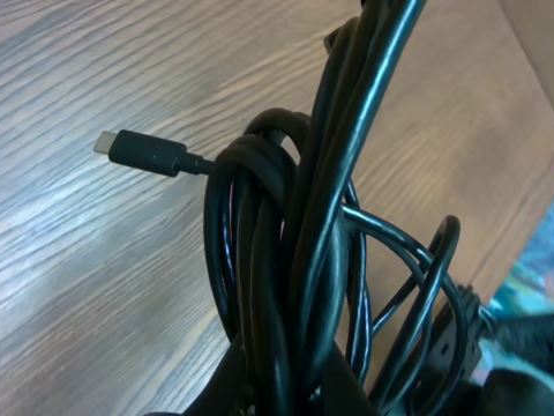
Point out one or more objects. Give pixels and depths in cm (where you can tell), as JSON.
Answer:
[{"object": "tangled black cables", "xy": [268, 254]}, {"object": "table", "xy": [27, 254], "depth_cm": 29.1}]

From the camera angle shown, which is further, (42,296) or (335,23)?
(335,23)

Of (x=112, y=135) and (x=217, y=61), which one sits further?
(x=217, y=61)

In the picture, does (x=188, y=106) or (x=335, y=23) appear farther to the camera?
(x=335, y=23)

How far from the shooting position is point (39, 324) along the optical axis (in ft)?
0.948

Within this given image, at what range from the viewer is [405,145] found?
474mm

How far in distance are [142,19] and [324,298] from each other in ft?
1.198

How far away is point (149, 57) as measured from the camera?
349 millimetres

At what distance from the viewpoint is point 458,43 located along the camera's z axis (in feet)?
1.793

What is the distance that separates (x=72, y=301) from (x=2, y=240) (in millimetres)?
67

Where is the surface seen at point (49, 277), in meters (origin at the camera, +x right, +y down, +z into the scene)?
(-0.176, 0.054, 0.295)

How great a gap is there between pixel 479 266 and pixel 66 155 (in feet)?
1.664

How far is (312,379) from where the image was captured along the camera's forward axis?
68 millimetres

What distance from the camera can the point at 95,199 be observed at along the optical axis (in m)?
0.316

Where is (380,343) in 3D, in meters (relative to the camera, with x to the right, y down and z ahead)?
(0.116, 0.152, 0.415)

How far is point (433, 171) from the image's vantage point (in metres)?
0.489

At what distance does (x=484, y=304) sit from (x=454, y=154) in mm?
204

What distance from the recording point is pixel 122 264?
318 millimetres
